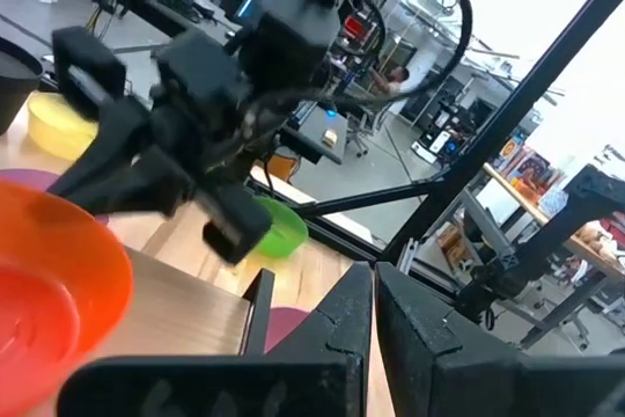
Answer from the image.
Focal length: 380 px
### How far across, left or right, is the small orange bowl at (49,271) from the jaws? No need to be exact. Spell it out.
Seventeen centimetres to the left

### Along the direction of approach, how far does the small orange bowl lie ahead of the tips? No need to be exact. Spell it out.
Eight centimetres

